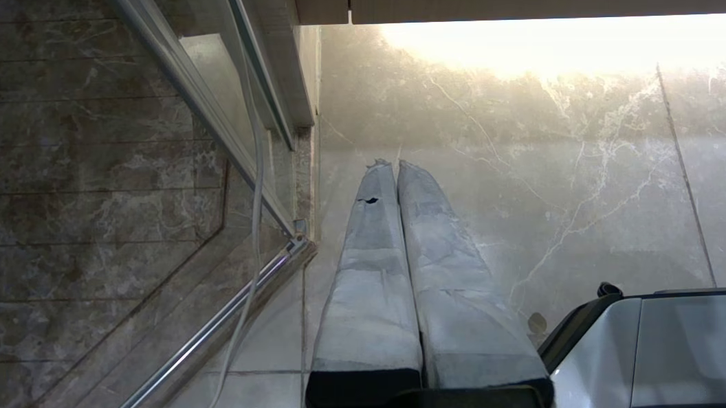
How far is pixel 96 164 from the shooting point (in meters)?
0.667

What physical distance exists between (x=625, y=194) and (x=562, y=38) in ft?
0.958

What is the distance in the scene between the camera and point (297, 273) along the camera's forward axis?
0.648 meters

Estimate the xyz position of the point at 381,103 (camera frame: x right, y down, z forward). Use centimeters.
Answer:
(2.7, -16.6, 74.2)

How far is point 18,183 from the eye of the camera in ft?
2.151

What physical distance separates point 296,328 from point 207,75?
0.423 m

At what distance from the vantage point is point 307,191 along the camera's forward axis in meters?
0.652

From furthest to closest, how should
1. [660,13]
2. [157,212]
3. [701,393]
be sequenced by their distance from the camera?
[157,212]
[660,13]
[701,393]

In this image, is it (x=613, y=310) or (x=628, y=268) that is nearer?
(x=613, y=310)

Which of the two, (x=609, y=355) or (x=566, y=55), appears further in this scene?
(x=566, y=55)

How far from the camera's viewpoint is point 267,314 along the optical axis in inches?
24.61

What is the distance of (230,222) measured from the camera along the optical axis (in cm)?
64.8

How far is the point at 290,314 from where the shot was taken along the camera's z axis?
62.5 centimetres

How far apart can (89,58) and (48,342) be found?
1.488 ft

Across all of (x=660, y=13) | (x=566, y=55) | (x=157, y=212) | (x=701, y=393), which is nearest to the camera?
(x=701, y=393)

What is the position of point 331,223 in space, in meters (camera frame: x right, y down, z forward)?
(-0.052, 0.031, 0.678)

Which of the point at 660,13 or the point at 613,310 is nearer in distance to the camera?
the point at 613,310

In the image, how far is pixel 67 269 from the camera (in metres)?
0.611

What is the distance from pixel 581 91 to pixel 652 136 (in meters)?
0.131

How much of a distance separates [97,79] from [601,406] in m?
0.811

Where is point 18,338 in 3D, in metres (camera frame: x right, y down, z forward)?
(-0.461, 0.180, 0.582)

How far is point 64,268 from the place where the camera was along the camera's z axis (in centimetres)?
61.2

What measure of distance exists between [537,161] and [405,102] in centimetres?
23.0
